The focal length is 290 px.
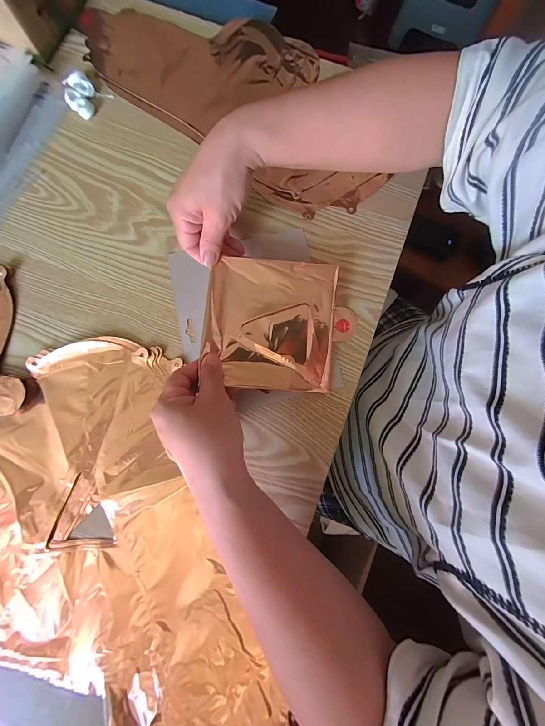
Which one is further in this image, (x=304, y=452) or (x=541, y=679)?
(x=304, y=452)

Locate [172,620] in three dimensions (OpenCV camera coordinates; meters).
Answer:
(-0.094, 0.240, 0.305)

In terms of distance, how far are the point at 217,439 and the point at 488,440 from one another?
194 mm

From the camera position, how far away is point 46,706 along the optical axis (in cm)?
30.2

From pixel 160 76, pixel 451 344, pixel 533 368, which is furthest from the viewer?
pixel 160 76

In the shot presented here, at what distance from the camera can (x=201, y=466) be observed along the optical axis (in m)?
0.23

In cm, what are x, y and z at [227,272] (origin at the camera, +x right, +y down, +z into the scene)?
(-4.8, -9.9, 30.6)

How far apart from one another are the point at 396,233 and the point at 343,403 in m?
0.22

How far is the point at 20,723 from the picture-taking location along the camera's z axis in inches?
11.86

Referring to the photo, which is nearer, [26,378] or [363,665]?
[363,665]

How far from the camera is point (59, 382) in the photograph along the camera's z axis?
0.33 m

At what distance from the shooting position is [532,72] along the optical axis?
0.577 feet

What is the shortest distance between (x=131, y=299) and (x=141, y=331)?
1.63 inches

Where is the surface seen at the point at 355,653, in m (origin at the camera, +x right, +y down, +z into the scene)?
(0.056, 0.192, 0.215)

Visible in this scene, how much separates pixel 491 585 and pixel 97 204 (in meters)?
0.50

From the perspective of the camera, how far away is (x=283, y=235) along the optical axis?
0.34m

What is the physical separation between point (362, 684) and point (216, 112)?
0.58 m

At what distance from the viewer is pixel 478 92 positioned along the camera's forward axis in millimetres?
198

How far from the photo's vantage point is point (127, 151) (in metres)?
0.35

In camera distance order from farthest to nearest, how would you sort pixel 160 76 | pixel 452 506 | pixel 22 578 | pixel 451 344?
pixel 160 76 > pixel 22 578 > pixel 451 344 > pixel 452 506

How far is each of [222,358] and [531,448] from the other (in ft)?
0.80

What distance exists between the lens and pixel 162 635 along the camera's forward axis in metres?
0.30

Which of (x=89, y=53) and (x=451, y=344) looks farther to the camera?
(x=89, y=53)
